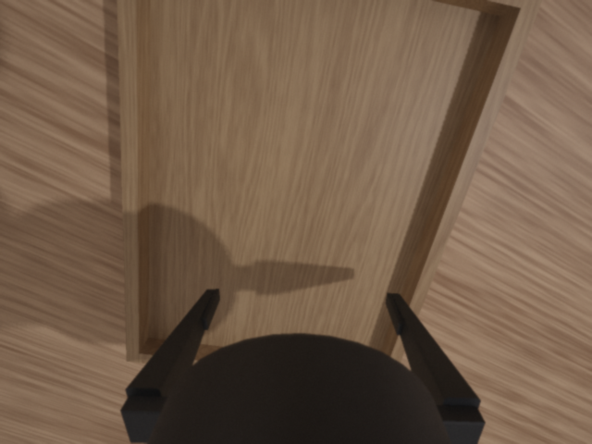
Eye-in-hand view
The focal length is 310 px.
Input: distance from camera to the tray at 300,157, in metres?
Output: about 0.157m
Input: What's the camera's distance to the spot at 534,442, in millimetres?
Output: about 245mm
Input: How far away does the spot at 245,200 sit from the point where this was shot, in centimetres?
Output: about 16.4cm
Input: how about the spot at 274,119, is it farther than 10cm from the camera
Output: yes
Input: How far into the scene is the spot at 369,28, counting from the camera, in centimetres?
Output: about 13.7cm
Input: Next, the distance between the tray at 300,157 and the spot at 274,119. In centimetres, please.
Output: about 2.2cm
